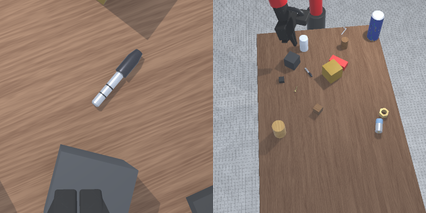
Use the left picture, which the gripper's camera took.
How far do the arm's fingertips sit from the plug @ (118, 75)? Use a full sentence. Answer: Right now, the plug @ (118, 75) is 13.1 cm from the gripper tips.
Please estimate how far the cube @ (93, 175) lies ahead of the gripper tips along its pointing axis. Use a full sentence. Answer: Counting only the direction the gripper points, the cube @ (93, 175) is ahead of the jaw tips by 6.8 cm.
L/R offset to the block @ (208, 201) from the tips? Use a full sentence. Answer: With respect to the gripper tips, the lateral displacement of the block @ (208, 201) is 9.3 cm to the right.
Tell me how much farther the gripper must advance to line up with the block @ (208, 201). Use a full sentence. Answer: Moving straight along its axis, the tool tip reaches the level of the block @ (208, 201) after 9.9 cm.
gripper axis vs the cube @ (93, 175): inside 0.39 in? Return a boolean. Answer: false
